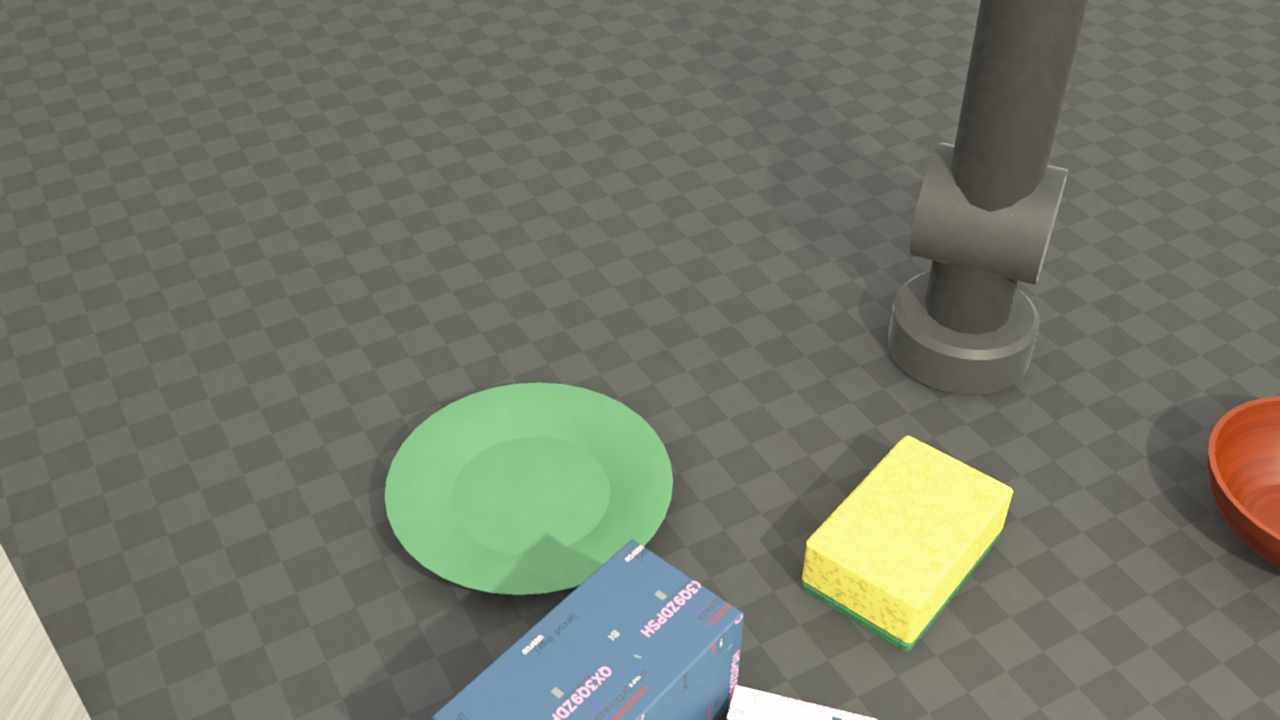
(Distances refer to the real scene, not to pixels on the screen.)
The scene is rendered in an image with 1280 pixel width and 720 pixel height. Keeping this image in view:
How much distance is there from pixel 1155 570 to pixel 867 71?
520mm

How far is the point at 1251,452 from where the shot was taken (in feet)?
2.240

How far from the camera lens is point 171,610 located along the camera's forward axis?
24.72 inches

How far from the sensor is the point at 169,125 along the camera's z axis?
0.969 metres

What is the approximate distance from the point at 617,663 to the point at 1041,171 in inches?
13.50

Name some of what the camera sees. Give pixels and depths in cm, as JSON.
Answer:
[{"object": "sponge", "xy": [905, 541], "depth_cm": 61.3}]

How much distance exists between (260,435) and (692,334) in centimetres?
26.2

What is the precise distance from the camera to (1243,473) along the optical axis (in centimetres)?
68.0

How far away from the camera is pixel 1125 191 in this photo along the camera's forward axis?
0.901m

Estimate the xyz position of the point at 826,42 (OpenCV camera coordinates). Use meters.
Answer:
(0.157, -0.267, 1.067)

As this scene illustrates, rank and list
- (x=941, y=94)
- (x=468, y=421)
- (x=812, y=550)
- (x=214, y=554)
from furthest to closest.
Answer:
1. (x=941, y=94)
2. (x=468, y=421)
3. (x=214, y=554)
4. (x=812, y=550)

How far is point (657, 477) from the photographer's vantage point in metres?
0.677

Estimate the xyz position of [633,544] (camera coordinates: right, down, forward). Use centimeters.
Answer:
(-0.3, 8.3, 57.3)

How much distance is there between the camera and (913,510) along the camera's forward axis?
628mm

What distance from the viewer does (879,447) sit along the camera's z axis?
712 millimetres

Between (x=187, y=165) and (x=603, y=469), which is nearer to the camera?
(x=603, y=469)

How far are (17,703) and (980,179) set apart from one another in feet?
1.684

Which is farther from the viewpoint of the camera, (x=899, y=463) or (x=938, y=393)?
(x=938, y=393)
